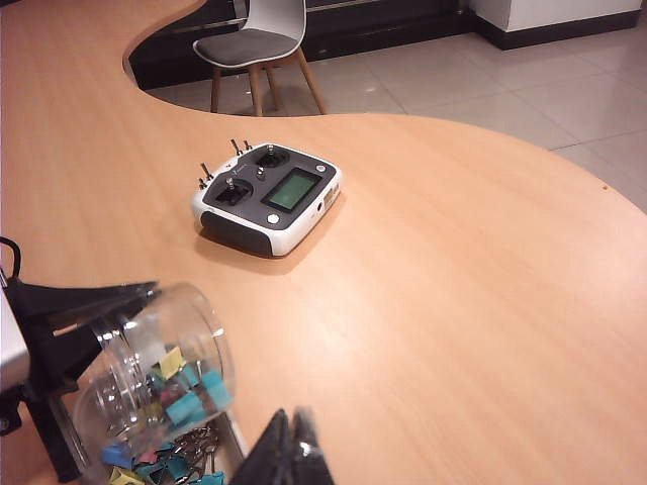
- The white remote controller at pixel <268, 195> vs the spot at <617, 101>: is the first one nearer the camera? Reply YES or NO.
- YES
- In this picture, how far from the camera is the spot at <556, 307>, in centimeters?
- It's 47.5 cm away.
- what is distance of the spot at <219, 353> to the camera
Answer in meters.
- Looks like 0.303 m.
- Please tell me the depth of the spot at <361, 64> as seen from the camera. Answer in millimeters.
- Estimated at 3202 mm.
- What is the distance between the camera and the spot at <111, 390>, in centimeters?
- Maybe 27.9 cm.
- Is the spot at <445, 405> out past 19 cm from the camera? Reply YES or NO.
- YES
